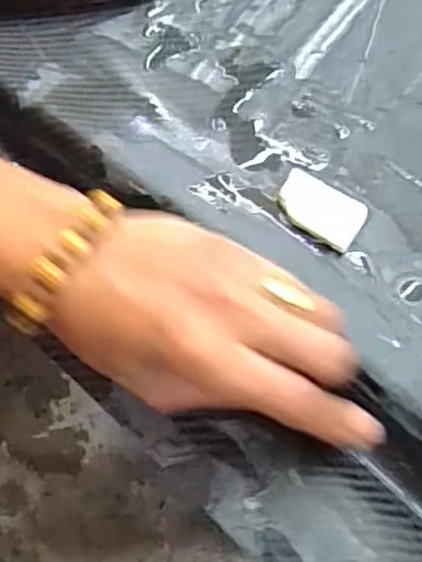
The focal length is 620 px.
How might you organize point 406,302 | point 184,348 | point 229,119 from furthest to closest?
point 229,119
point 406,302
point 184,348

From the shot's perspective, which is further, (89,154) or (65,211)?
(89,154)

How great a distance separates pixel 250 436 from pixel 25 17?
0.296 m

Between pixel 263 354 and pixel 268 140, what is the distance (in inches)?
5.79

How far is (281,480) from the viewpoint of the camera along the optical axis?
29.3cm

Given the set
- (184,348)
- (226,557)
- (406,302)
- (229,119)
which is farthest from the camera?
(226,557)

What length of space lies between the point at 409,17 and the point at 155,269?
8.79 inches

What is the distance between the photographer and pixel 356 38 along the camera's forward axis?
1.174ft

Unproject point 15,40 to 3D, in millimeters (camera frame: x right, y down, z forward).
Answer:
(-122, -151, 382)

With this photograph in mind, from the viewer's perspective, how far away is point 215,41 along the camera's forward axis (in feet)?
1.219

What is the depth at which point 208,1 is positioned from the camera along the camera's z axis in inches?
14.91

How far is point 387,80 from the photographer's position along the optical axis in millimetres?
350

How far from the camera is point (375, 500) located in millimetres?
301

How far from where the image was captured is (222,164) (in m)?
0.345

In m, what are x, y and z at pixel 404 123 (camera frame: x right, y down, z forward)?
(0.107, -0.088, 0.344)

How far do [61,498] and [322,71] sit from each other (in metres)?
0.441

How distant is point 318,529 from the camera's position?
285mm

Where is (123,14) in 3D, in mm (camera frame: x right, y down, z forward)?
(-55, -168, 385)

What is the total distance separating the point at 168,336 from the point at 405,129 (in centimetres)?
19.1

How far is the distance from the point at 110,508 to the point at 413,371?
377 millimetres

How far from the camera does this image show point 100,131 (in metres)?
0.346

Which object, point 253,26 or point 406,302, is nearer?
point 406,302

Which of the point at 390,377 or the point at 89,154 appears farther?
the point at 89,154
